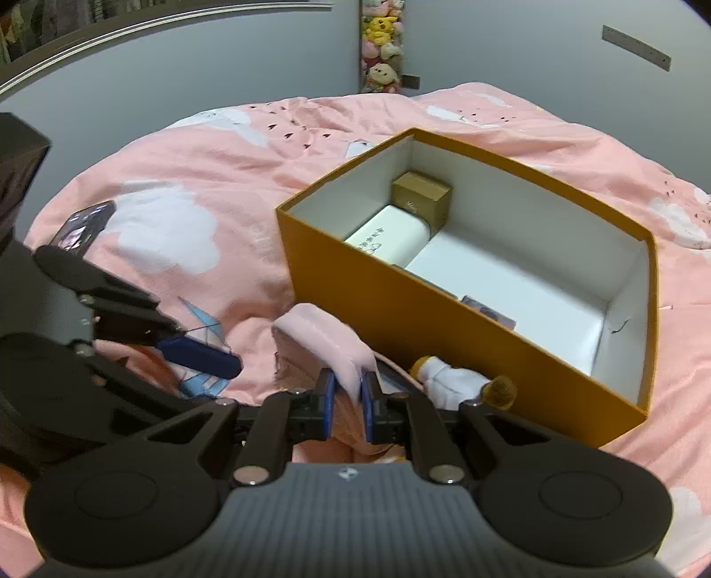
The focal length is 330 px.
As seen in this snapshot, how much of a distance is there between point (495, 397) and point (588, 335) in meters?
0.24

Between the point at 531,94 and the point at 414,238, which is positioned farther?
the point at 531,94

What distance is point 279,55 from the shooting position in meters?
1.32

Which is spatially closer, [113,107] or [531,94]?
[113,107]

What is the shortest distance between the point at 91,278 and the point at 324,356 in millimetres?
128

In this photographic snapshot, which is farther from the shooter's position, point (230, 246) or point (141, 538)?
point (230, 246)

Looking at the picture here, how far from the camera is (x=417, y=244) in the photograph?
37.0 cm

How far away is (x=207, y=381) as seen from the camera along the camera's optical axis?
0.24 m

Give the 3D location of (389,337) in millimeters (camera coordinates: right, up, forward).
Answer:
(27, -31, 253)

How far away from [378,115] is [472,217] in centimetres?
33.9

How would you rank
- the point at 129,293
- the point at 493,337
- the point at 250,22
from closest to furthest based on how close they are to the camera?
the point at 129,293
the point at 493,337
the point at 250,22

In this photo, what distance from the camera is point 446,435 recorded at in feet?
0.23

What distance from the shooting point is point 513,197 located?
1.080 feet

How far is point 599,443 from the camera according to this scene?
6.52 inches

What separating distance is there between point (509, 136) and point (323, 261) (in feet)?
1.60

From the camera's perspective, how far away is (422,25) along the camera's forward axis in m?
1.51

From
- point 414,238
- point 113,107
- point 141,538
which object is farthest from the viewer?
point 113,107

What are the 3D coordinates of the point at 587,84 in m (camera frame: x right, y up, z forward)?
(1.290, 1.168, 1.206)

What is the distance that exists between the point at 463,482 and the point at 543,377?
0.492 feet

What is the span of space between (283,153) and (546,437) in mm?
517

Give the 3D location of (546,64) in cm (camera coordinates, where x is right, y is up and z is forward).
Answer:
(107.8, 130.0, 128.5)

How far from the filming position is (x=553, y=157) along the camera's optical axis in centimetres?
49.6

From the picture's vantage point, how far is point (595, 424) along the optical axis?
160 mm
